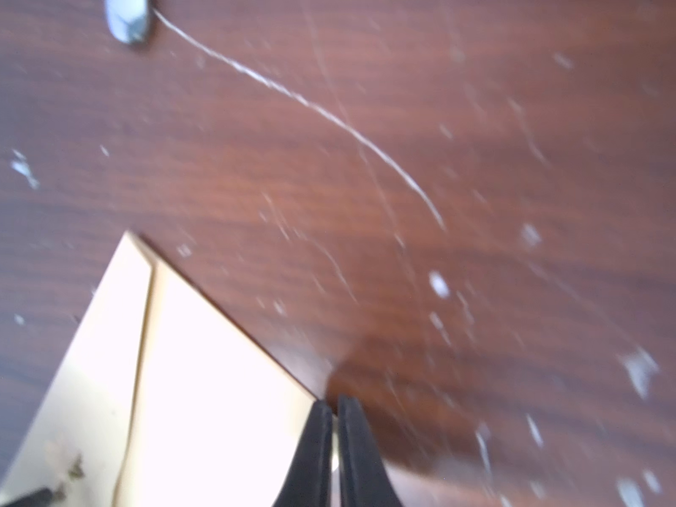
**Question:** Estimate the true distance between pixel (620, 361) and pixel (441, 484). Use centimetres.
**Answer:** 6.6 cm

**Question:** Find the distance between pixel (441, 484) and the camera. Use centimetres.
**Answer:** 10.0 cm

**Question:** Depth estimate for pixel (95, 216), please. Use centimetres.
**Answer:** 11.5 cm

**Question:** Where along the depth axis is pixel (172, 180), counting from the camera? Use centimetres.
**Answer:** 11.0 cm

